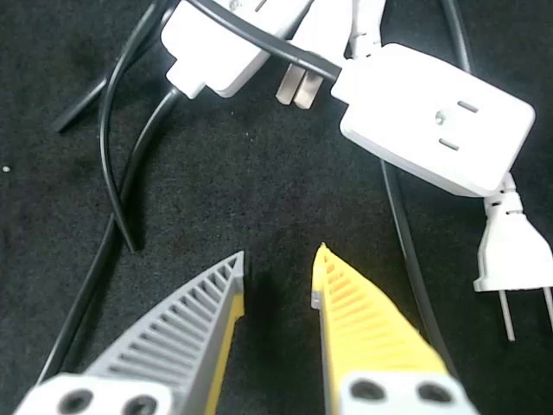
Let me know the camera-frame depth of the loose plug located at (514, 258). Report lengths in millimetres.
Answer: 125 millimetres
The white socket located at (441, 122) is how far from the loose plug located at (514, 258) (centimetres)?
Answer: 5.0 centimetres
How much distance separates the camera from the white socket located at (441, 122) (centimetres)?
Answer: 11.7 centimetres
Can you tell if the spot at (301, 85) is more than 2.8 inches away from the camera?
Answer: Yes
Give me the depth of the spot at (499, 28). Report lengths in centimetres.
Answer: 14.2 centimetres
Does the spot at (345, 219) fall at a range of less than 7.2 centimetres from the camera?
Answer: No
